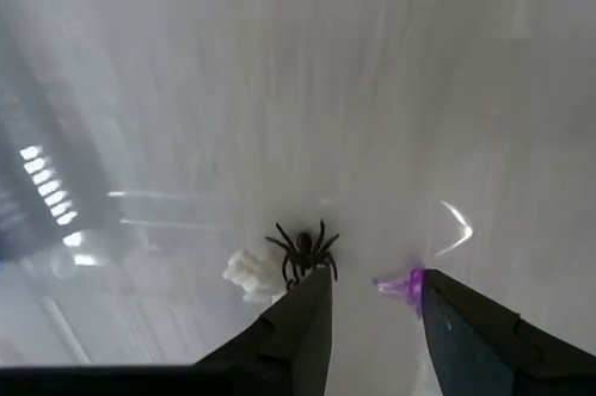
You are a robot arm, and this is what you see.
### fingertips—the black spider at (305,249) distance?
56 mm

